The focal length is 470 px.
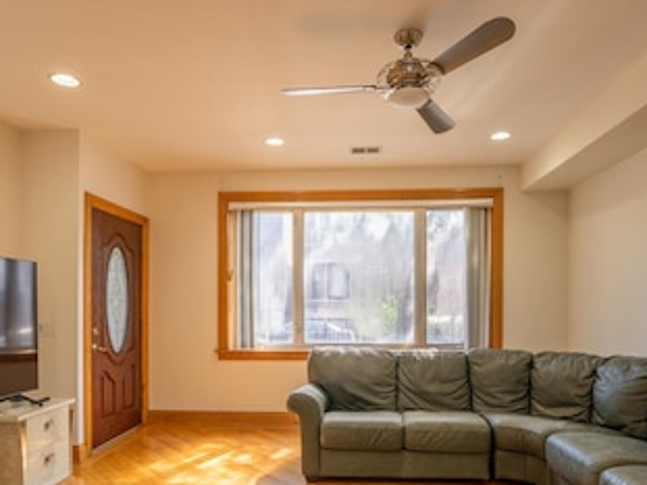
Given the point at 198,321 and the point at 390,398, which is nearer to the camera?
the point at 390,398

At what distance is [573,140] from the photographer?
3758 millimetres

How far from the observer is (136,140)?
14.0 ft

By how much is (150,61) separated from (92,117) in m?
1.11

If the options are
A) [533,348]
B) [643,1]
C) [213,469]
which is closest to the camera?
[643,1]

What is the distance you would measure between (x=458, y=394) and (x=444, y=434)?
2.09 ft

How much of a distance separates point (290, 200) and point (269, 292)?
1001 mm

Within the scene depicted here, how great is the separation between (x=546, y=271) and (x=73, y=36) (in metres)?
4.40

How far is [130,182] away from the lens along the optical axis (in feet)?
15.9

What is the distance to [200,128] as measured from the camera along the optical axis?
3.98m

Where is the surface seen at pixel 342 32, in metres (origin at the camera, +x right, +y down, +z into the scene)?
(0.10, -1.05, 2.62)

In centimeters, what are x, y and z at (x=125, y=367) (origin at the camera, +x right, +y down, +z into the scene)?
(-194, 126, 458)

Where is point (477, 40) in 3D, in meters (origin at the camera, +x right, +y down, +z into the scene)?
(0.65, -0.82, 2.12)

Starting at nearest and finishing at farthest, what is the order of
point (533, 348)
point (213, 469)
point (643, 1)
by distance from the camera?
1. point (643, 1)
2. point (213, 469)
3. point (533, 348)

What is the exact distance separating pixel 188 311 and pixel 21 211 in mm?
1777

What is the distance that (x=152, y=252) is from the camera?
518 centimetres

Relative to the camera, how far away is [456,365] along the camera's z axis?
3.88 m

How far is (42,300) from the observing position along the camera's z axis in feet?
12.7

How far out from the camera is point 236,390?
4908 mm

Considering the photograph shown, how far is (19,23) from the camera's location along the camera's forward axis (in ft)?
8.55

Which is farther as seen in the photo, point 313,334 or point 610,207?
point 313,334

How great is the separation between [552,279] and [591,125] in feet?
6.16
